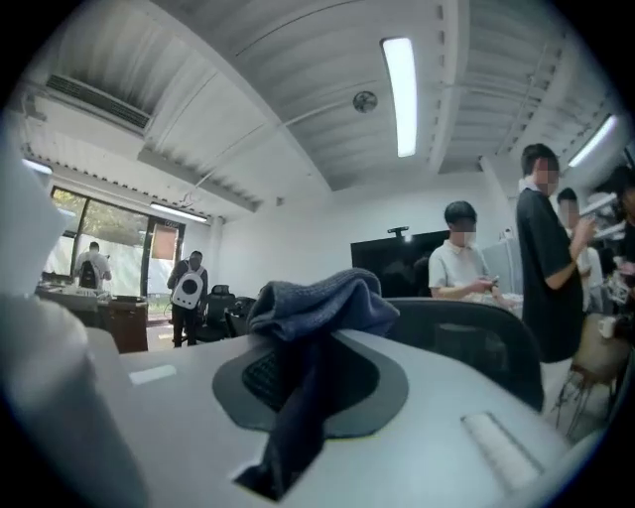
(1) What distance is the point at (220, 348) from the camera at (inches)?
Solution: about 2.3 inches
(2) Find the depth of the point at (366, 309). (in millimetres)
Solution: about 105 millimetres
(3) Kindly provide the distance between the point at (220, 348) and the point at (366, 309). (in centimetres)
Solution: about 9.7 centimetres
